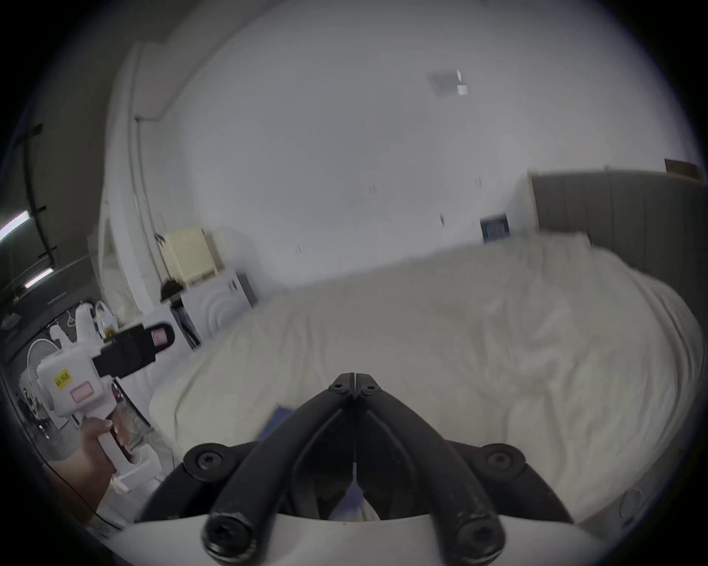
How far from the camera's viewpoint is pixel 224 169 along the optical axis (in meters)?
1.360

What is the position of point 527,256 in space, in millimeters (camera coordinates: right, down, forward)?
(685, -107, 638)

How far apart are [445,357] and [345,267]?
3.426 ft

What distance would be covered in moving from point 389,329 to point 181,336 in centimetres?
128.4

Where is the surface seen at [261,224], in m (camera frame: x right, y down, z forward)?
(-0.705, -0.447, 1.465)

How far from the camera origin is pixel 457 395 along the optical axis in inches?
12.39

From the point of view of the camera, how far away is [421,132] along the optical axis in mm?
948

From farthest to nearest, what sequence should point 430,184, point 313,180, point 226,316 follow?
point 226,316 → point 313,180 → point 430,184

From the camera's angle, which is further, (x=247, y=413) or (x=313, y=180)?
(x=313, y=180)

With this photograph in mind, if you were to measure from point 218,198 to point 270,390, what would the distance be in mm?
1717

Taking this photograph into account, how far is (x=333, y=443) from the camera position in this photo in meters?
0.066

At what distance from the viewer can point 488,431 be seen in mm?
224

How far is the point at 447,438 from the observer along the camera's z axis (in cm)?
24.8

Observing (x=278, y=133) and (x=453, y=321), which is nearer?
(x=453, y=321)

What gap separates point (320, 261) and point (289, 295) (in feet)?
1.025

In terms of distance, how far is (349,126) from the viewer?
103.6 centimetres

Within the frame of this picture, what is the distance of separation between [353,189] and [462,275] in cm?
81.8

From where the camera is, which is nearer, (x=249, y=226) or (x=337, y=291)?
(x=337, y=291)

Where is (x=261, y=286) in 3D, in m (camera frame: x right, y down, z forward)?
(-0.789, 0.027, 1.690)

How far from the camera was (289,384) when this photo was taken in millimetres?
501

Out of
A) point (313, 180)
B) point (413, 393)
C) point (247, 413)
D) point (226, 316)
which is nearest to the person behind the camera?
point (413, 393)

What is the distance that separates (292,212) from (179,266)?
1.017 meters

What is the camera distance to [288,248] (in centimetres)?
147.0
